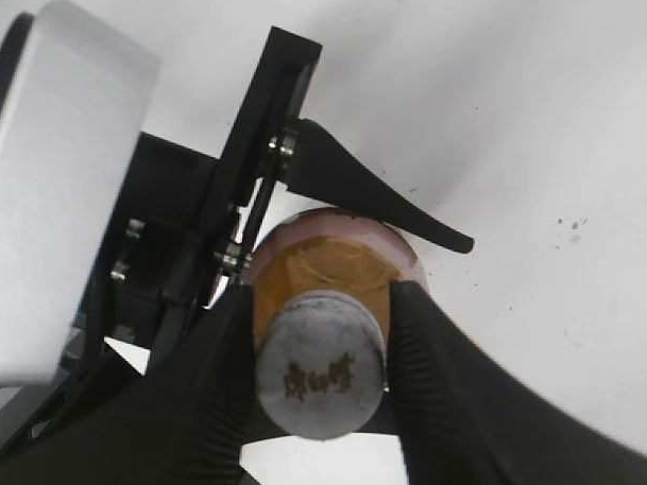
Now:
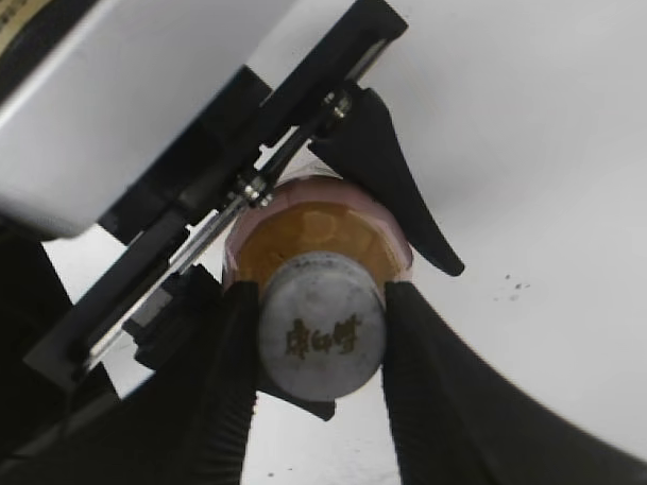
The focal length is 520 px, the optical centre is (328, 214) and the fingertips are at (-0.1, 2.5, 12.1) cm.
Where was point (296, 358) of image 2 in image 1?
[296, 400]
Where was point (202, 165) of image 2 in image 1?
[170, 257]
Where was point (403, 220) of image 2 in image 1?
[391, 221]
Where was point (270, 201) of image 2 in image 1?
[251, 260]
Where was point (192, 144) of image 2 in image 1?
[155, 243]
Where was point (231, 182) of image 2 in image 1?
[207, 259]
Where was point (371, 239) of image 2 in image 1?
[359, 256]
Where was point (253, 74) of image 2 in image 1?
[194, 152]
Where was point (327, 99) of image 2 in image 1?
[272, 143]
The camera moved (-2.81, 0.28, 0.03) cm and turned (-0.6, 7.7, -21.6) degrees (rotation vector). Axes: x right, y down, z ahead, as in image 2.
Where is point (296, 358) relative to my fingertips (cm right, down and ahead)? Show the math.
Same point in image 1: (296, 400)
Lens distortion: small
With the camera's turn undone = (296, 400) rotated by (0.6, -7.7, 21.6) degrees = (159, 360)
Shift in x = 159 − 296 = -137 px
Pixels from centre = 159 − 328 = -169 px
Depth = (focal length × move right − pixels from centre × move ahead) ÷ shift = (520 × (-2.81) − (-169) × 0.03) ÷ (-137) = (-1461.2 − (-5.07)) ÷ (-137) = -1456.13 ÷ (-137) = 10.6 cm
Right of the camera = (x − centre x) × depth ÷ focal length = (296 − 328) × 10.6 ÷ 520 = -0.7 cm
Down from the camera = (y − centre y) × depth ÷ focal length = (358 − 214) × 10.6 ÷ 520 = 2.9 cm
Offset = (right, down, depth) − fingertips = (-0.7, 2.9, 10.6) − (-0.1, 2.5, 12.1) = (-0.6, 0.4, -1.5) cm
Would the fingertips close on that exact spot? yes
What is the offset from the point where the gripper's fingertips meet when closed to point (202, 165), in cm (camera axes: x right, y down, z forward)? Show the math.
Same point in image 1: (170, 257)
Lens distortion: small
With the camera's turn undone = (170, 257) rotated by (0.6, -7.7, 21.6) degrees = (88, 176)
Shift in x = 88 − 202 = -114 px
Pixels from centre = 88 − 328 = -240 px
Depth = (focal length × move right − pixels from centre × move ahead) ÷ shift = (520 × (-2.81) − (-240) × 0.03) ÷ (-114) = (-1461.2 − (-7.2)) ÷ (-114) = -1454 ÷ (-114) = 12.8 cm
Right of the camera = (x − centre x) × depth ÷ focal length = (202 − 328) × 12.8 ÷ 520 = -3.1 cm
Down from the camera = (y − centre y) × depth ÷ focal length = (165 − 214) × 12.8 ÷ 520 = -1.2 cm
Offset = (right, down, depth) − fingertips = (-3.1, -1.2, 12.8) − (-0.1, 2.5, 12.1) = (-3.0, -3.7, 0.7) cm
Would the fingertips close on that exact spot? no
